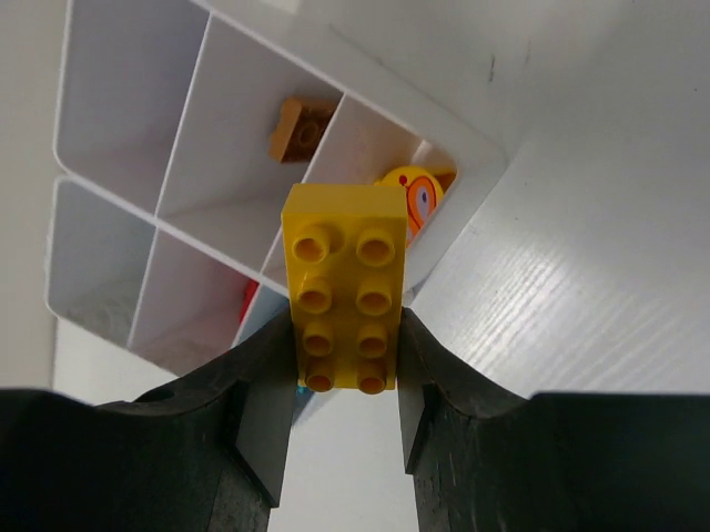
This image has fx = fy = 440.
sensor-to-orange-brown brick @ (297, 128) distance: 208mm
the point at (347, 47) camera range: 231mm
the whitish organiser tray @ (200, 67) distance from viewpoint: 162mm
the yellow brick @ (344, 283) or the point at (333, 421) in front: The yellow brick @ (344, 283)
